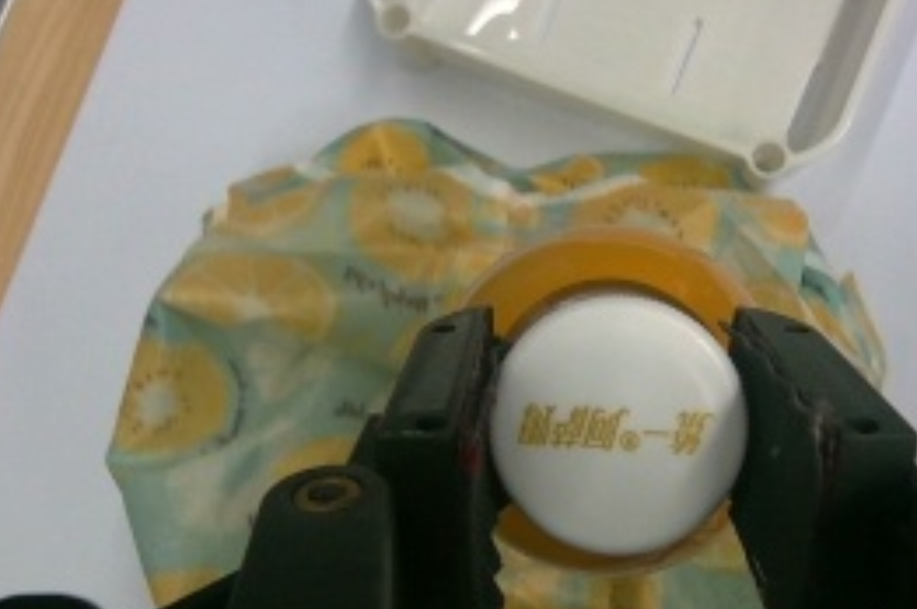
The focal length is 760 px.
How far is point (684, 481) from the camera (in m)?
0.093
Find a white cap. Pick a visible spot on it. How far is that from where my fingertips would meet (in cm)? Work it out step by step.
Where the fingertips would meet: pixel (607, 397), depth ≈ 11.4 cm
White cap: pixel (617, 418), depth ≈ 9.3 cm
Forward = object depth − fingertip depth = 9.3 − 11.4 = -2.1 cm
Right of the fingertips ≈ 0.0 cm
Down from the fingertips ≈ 0.1 cm
Straight-line distance = √(forward² + right² + down²) = √((-2.1)² + 0.0² + 0.1²) = 2.1 cm
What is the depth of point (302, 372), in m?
0.267
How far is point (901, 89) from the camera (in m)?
0.323
